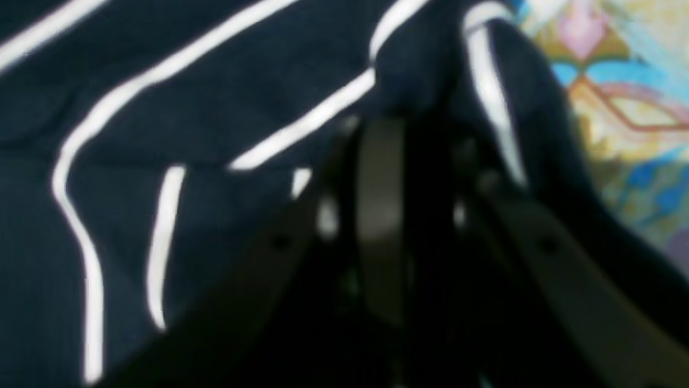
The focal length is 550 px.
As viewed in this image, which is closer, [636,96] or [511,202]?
[511,202]

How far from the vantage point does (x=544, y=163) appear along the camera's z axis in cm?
10.3

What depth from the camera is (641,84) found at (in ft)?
0.362

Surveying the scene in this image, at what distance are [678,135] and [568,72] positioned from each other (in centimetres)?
2.7

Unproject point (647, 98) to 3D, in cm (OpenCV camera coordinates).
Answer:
(6.5, -2.0, 11.0)

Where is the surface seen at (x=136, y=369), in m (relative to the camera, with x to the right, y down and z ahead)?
(-0.023, 0.019, 0.064)

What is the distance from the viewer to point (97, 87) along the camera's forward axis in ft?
0.412

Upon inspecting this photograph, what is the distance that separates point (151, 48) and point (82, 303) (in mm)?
57

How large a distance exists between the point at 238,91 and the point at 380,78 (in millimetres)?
31

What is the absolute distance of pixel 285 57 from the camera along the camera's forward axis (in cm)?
11.7

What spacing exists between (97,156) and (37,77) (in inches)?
0.87

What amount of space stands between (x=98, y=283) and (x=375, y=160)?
69 mm

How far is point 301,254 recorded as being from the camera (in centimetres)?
8.1

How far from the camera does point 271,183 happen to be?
4.61 inches

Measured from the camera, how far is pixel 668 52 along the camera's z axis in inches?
4.30

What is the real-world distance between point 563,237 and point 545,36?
5.3cm

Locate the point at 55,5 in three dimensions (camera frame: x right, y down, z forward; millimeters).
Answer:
(-61, -41, 126)

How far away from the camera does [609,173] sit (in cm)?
11.2

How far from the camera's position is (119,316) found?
125 mm

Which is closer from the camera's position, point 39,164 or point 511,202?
point 511,202
